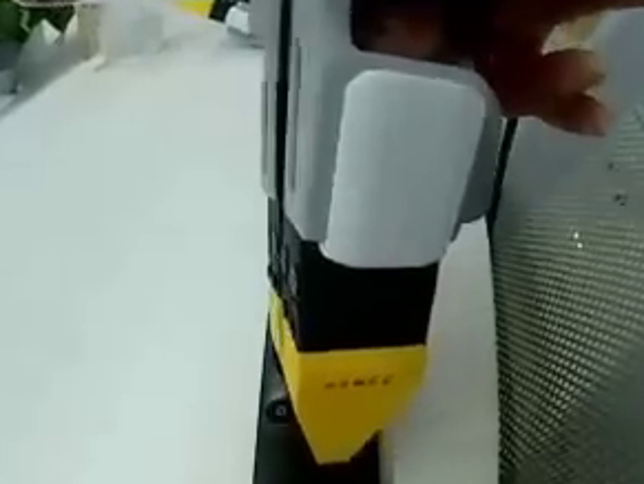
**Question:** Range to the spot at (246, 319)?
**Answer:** Its depth is about 17.9 cm.

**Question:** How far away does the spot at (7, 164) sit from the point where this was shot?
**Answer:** About 30.2 cm.

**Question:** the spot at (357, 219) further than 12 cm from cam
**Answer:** No

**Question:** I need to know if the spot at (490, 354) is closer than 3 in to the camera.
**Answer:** No

